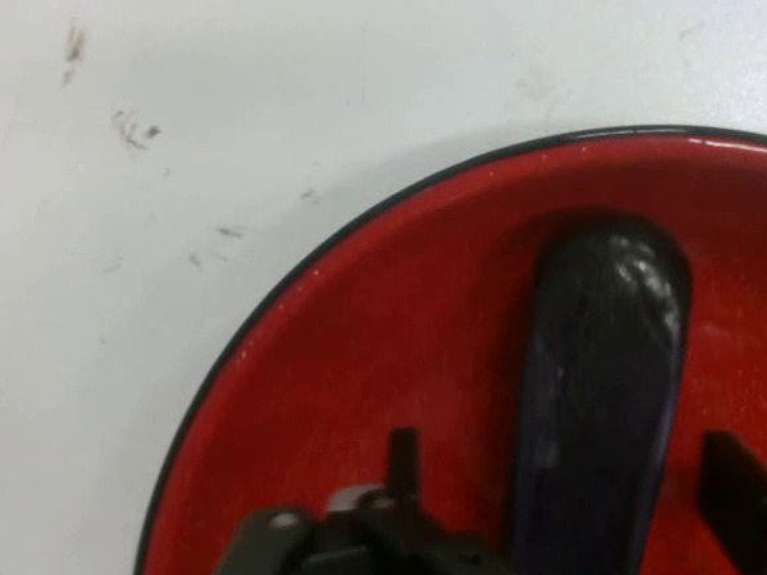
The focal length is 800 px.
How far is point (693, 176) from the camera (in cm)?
19.3
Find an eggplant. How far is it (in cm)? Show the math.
Pixel: (604, 384)
Edge pixels: (521, 391), (676, 409)
Span in pixels = √((676 − 521)² + (409 − 391)²) = 156 px
Physical span ≈ 3.5 cm
Distance = focal length × physical span / span in pixels = 800 × 3.5 / 156 = 17.9 cm
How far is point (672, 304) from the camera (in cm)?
18.2
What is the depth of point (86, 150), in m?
0.251
